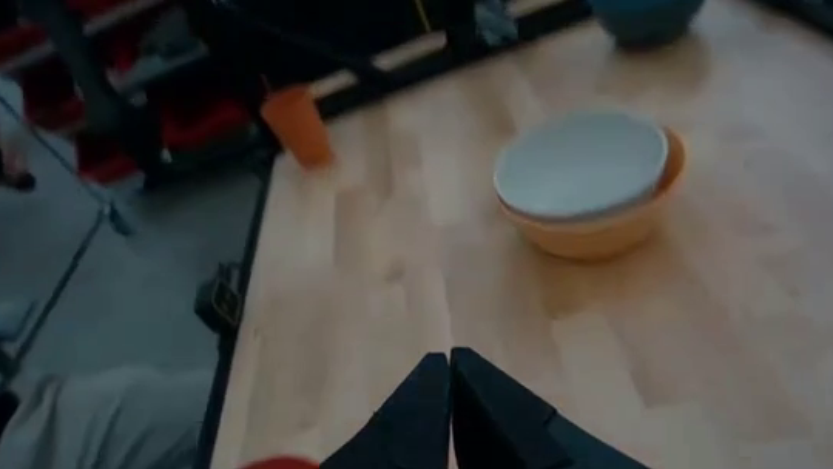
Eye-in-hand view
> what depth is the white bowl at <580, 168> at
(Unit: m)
0.476m
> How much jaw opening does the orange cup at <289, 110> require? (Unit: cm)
7.2cm
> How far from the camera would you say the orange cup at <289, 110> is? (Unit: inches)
28.2in
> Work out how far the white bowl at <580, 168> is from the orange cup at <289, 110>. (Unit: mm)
432mm
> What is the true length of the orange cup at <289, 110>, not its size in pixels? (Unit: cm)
12.5cm
